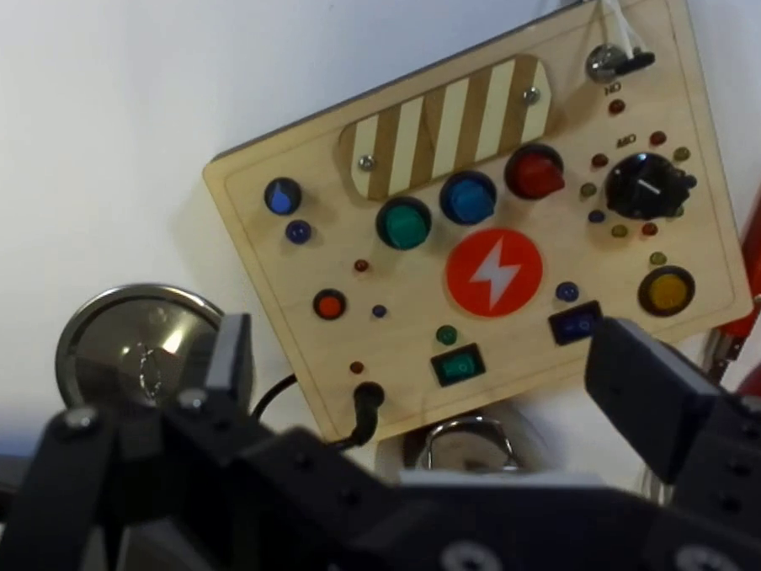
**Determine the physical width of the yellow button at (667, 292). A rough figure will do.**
2 centimetres.

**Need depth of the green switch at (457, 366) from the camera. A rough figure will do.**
26 centimetres.

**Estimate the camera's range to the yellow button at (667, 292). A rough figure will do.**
25 centimetres.

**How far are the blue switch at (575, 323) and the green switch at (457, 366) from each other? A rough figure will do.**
5 centimetres.

